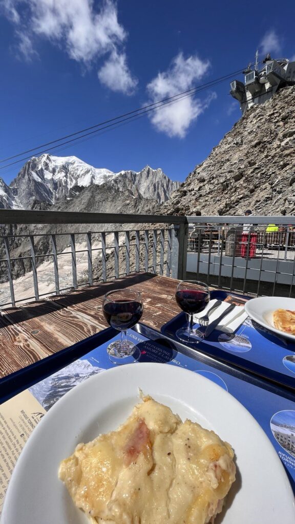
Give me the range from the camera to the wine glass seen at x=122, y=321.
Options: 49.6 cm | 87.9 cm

49.6 cm

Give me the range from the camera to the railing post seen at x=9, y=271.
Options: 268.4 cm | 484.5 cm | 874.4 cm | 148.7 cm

148.7 cm

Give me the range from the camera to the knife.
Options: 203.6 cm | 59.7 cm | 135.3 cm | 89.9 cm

59.7 cm

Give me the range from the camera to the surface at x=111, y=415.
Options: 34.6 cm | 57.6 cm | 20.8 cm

34.6 cm

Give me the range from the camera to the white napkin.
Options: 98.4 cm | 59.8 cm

59.8 cm

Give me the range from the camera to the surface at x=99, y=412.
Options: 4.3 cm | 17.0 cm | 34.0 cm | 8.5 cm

34.0 cm

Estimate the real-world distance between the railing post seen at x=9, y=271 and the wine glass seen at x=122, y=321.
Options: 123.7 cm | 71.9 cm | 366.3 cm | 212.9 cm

123.7 cm

